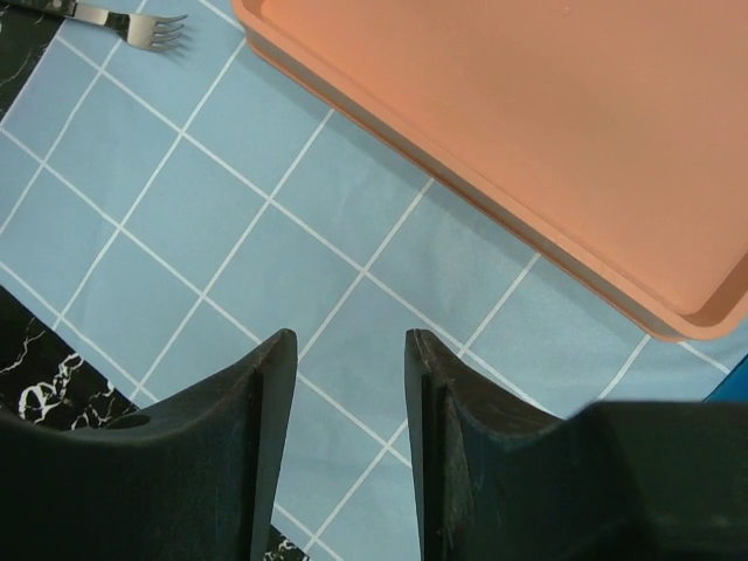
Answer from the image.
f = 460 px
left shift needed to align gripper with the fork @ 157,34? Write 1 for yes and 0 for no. 1
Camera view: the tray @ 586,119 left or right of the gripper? right
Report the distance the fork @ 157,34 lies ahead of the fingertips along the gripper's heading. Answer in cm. roughly 26.4 cm
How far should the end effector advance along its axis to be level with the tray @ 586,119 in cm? roughly 16.1 cm
